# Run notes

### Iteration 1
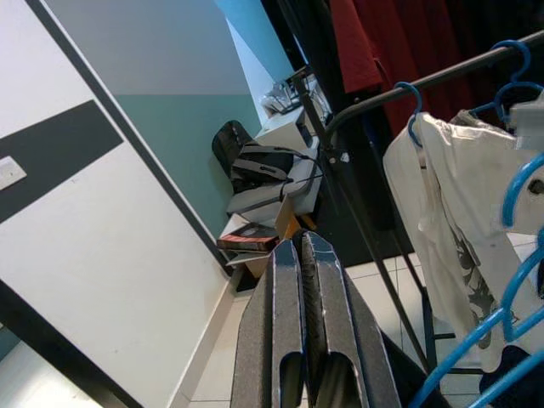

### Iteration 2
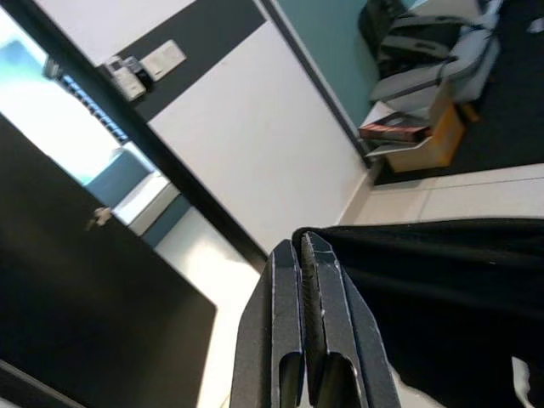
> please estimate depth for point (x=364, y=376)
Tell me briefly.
Around 6.4 cm.
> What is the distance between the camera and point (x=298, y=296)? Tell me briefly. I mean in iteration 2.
8.0 cm, roughly.
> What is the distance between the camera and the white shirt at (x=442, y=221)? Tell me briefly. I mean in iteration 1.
That's 52.1 cm.
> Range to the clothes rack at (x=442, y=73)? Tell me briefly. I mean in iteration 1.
Estimated at 51.7 cm.
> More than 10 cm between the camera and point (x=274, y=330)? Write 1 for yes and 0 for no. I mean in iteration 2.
0
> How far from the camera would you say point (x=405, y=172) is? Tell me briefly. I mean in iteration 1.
Its depth is about 55.7 cm.
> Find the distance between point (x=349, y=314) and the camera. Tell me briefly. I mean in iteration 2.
Roughly 7.5 cm.
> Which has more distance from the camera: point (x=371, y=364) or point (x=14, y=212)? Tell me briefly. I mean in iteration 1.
Looks like point (x=14, y=212).
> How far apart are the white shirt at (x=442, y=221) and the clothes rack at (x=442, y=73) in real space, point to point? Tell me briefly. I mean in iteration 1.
Straight line: 22.4 cm.
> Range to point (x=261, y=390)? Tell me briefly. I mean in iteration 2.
The depth is 6.2 cm.
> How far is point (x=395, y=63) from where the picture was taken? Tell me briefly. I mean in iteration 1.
Maybe 64.3 cm.
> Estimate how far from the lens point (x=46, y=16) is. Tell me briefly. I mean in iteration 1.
That's 123.1 cm.
